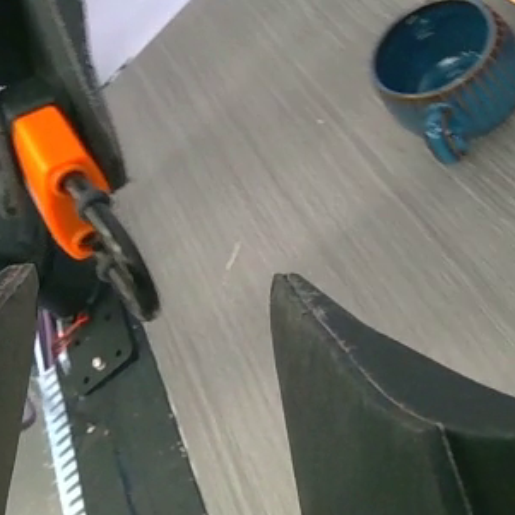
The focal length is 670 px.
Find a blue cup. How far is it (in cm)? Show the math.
Location: (462, 93)
Endpoints: (400, 20), (502, 122)
Apparent span = sqrt((502 - 400)^2 + (122 - 20)^2) = 144 px
True span ≈ 9.1 cm
Depth = focal length * true span / apparent span = 670 * 9.1 / 144 = 42.3 cm
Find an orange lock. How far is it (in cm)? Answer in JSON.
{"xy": [52, 153], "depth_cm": 18.5}
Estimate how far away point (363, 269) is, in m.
0.445
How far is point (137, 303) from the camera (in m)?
0.177
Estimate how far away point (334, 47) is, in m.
0.548
